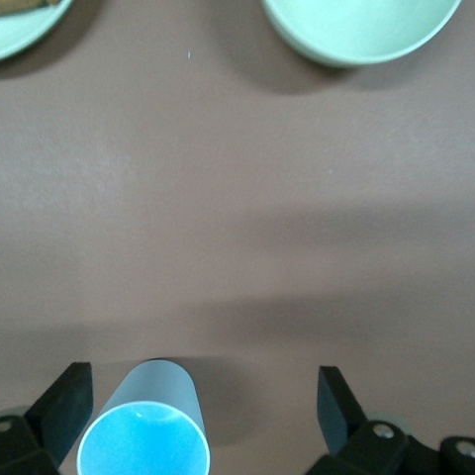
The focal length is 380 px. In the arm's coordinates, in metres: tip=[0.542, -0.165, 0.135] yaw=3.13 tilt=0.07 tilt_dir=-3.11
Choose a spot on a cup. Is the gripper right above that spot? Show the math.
Cup: at (148, 429)
Going straight down, the gripper lands at: (204, 307)
Error right in the picture ≈ -0.045 m
Error up in the picture ≈ -0.092 m
Picture right, in the arm's axes = (cos(yaw), sin(yaw)) = (cos(3.13), sin(3.13)) = (-1.000, 0.012)
Picture up, in the arm's axes = (-sin(yaw), cos(yaw)) = (-0.012, -1.000)
Move = error right * picture right + error up * picture up = -0.045 * (-1.000, 0.012) + (-0.092) * (-0.012, -1.000) = (0.046, 0.091) m
Goal = tip + move = (0.542, -0.165) + (0.046, 0.091) = (0.588, -0.074) m
Distance to move = sqrt(0.046^2 + 0.091^2) = 0.102 m
Lined up (within 0.02 m)? 0.102 >= 0.02, so no
